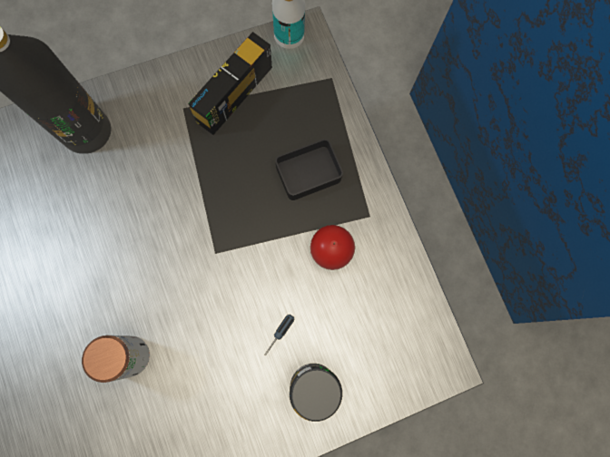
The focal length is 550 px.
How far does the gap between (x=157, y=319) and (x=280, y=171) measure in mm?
322

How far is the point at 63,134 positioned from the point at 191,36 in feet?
3.18

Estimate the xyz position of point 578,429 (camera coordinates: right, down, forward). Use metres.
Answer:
(0.783, 0.575, 1.536)

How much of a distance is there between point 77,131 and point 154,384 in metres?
0.42

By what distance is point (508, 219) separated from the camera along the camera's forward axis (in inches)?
54.23

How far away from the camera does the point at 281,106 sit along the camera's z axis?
3.319 feet

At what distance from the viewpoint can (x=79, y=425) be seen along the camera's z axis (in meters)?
0.90

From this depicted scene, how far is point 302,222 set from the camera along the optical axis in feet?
3.18

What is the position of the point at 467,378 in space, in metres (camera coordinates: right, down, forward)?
(0.276, 0.255, 0.922)

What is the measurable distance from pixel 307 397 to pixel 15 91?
569mm

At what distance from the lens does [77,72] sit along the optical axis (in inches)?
67.69

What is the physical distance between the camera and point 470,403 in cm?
154.6

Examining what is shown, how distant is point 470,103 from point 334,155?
56.3 centimetres

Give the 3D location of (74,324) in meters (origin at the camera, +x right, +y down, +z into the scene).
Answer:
(-0.376, 0.157, 0.929)

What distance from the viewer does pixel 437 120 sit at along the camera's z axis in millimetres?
1592

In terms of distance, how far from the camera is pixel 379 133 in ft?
5.58

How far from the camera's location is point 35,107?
795 mm

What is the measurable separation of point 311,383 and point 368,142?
0.45m
